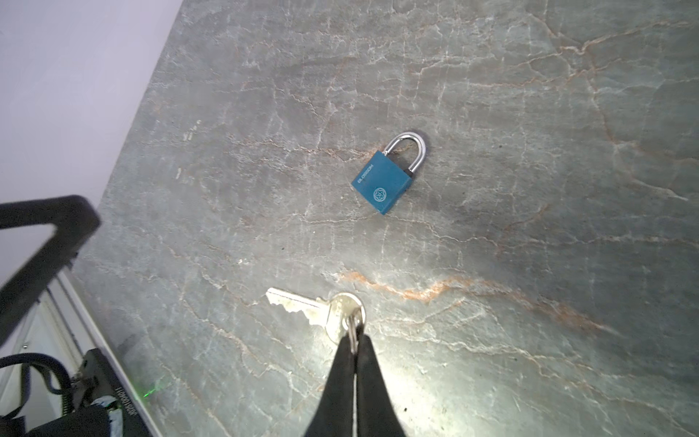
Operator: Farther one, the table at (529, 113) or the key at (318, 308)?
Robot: The key.
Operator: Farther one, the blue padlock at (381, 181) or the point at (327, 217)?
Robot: The point at (327, 217).
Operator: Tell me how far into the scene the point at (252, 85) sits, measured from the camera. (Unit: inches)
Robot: 11.5 in.
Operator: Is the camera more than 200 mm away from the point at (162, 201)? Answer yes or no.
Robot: Yes.
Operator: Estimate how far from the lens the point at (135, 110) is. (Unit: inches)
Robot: 16.0 in.
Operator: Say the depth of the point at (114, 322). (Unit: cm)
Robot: 33.1 cm.
